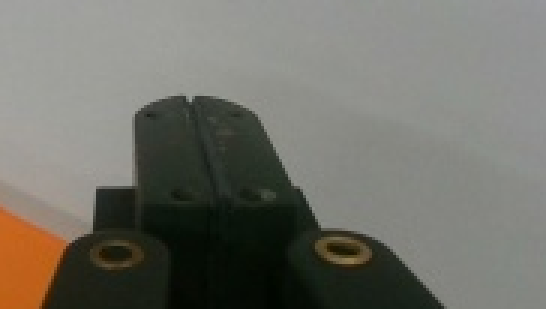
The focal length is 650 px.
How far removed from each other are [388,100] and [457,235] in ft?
0.10

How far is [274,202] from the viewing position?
83mm

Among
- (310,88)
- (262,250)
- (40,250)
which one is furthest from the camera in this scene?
(310,88)

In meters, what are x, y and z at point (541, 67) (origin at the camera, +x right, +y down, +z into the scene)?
(0.051, -0.017, 0.139)

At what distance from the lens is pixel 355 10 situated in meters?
0.15

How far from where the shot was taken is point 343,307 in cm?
7.0

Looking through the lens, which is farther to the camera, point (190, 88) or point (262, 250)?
point (190, 88)

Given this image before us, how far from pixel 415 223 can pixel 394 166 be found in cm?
1.2

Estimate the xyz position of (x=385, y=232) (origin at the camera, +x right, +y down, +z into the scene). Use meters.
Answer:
(0.020, 0.015, 0.127)

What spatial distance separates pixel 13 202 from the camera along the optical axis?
0.13 meters

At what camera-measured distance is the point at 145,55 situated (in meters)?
0.15

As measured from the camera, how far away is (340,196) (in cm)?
13.1

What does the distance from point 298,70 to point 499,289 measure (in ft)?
0.19

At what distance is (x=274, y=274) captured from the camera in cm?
8.4

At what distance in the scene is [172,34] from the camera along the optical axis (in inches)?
5.90

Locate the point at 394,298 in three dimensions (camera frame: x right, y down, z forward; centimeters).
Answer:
(1.2, 1.5, 7.2)

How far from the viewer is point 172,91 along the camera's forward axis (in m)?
0.14

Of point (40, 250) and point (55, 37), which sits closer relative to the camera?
point (40, 250)

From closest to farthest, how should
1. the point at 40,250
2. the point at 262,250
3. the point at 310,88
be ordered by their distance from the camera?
the point at 262,250 → the point at 40,250 → the point at 310,88

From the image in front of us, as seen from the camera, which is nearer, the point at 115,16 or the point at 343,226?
the point at 343,226

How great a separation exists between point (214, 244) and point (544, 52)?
0.291ft

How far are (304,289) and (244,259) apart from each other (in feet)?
0.04
